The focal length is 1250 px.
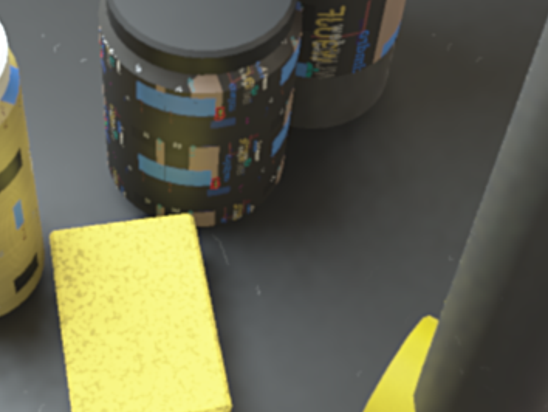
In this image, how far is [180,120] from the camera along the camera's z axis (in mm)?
536

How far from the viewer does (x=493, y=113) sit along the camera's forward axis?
664 mm

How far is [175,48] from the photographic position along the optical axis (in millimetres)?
508

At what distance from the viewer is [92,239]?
562 mm

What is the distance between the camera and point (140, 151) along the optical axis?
0.566 m

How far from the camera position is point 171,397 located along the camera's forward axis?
1.707ft

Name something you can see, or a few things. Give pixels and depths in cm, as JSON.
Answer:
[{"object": "jar", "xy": [198, 67], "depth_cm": 51.3}]
